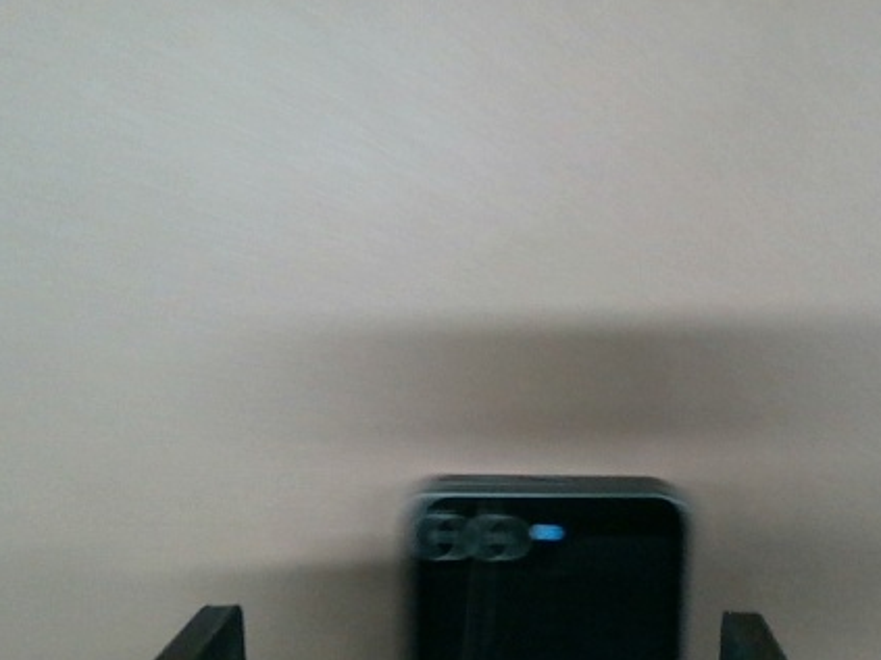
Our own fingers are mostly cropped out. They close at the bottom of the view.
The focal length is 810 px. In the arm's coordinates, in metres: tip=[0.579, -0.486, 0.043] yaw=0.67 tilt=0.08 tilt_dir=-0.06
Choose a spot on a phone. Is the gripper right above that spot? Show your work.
Phone: pixel (544, 579)
Going straight down, the gripper lands at: (484, 565)
Gap right in the image ≈ 0.013 m
Gap up in the image ≈ -0.004 m
Image right, in the arm's axes = (cos(yaw), sin(yaw)) = (cos(0.67), sin(0.67)) = (0.784, 0.621)
Image up, in the arm's axes = (-sin(yaw), cos(yaw)) = (-0.621, 0.784)
Move = gap right × image right + gap up × image up = 0.013 × (0.784, 0.621) + (-0.004) × (-0.621, 0.784) = (0.013, 0.005) m
Goal = tip + move = (0.579, -0.486) + (0.013, 0.005) = (0.592, -0.481) m
Distance to move = √(0.013² + 0.005²) = 0.014 m
Lined up (within 0.02 m)? 0.014 < 0.02, so yes
